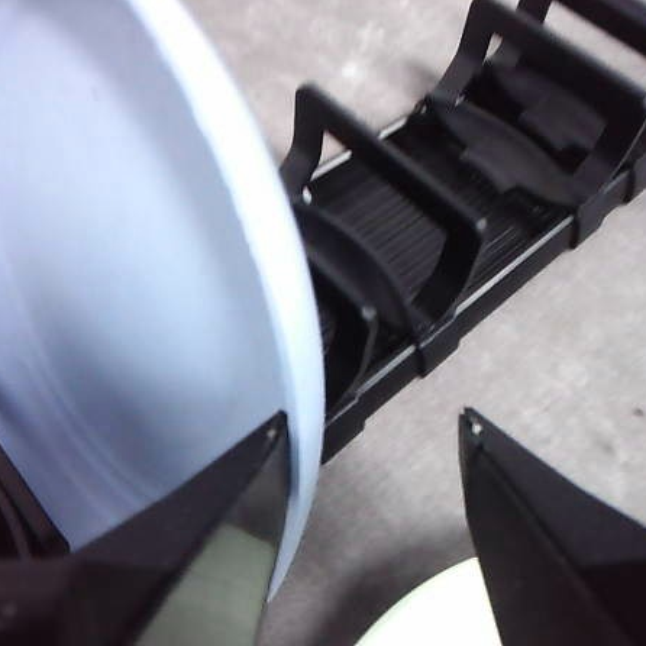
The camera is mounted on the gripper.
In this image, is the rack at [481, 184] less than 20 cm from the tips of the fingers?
Nope.
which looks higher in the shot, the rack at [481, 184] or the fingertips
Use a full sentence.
The rack at [481, 184] is higher in the shot.
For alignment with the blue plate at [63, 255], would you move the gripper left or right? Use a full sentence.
In the photo, the blue plate at [63, 255] is found to the left of the gripper.
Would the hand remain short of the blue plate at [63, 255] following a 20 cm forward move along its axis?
Nope.
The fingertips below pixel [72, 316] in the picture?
Yep.
